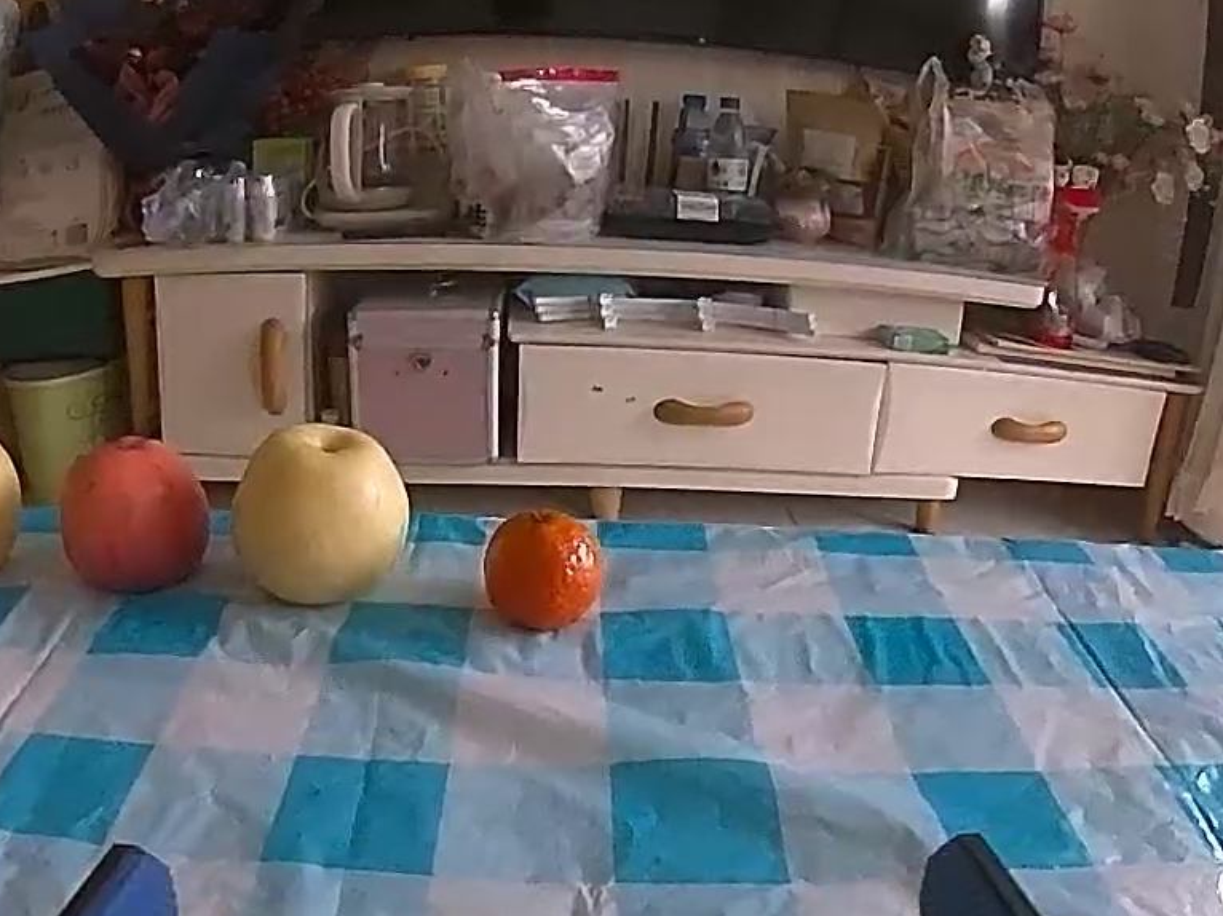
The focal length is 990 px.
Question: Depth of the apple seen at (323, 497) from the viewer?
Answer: 40.6cm

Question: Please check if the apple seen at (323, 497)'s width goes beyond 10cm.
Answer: no

